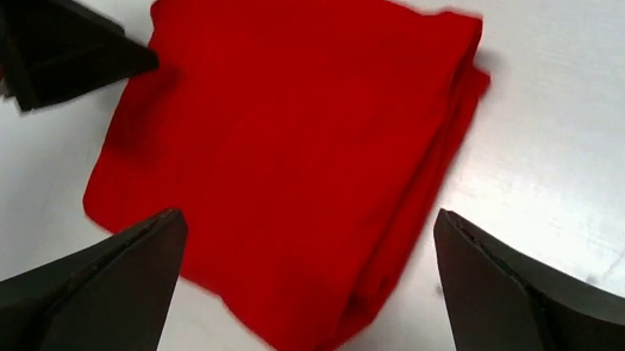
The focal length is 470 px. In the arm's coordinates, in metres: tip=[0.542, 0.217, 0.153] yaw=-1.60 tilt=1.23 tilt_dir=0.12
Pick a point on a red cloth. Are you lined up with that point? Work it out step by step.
Red cloth: at (300, 118)
Spot straight below the gripper: (406, 263)
Error right in the image ≈ -0.059 m
Error up in the image ≈ 0.091 m
Image right, in the arm's axes = (cos(yaw), sin(yaw)) = (cos(-1.60), sin(-1.60)) = (-0.029, -1.000)
Image up, in the arm's axes = (-sin(yaw), cos(yaw)) = (1.000, -0.029)
Move = error right × image right + error up × image up = -0.059 × (-0.029, -1.000) + 0.091 × (1.000, -0.029) = (0.093, 0.056) m
Goal = tip + move = (0.542, 0.217) + (0.093, 0.056) = (0.635, 0.273) m
Distance to move = √(0.093² + 0.056²) = 0.109 m
Lined up (within 0.02 m)? 0.109 ≥ 0.02, so no
